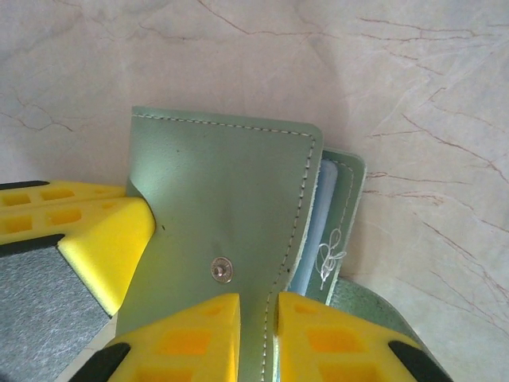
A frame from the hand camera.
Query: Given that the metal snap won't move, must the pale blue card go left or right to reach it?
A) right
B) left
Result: B) left
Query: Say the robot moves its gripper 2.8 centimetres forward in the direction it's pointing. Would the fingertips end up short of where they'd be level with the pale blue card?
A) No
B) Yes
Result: A) No
